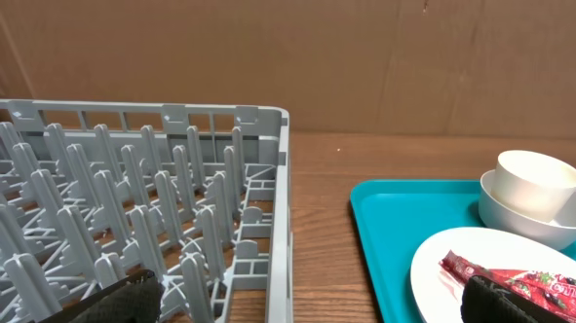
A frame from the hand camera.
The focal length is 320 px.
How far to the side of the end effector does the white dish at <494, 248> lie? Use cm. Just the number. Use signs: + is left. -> -19.0
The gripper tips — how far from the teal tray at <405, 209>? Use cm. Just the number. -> 33.4
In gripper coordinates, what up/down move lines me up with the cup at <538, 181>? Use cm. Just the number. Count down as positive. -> 7.8
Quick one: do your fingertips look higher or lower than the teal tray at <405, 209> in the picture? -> Lower
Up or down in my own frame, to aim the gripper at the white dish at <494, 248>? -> down
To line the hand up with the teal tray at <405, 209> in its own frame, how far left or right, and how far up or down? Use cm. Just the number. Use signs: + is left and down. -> -12.0, 14.6
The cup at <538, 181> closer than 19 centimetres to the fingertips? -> No
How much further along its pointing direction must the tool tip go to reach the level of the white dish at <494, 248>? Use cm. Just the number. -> 19.0
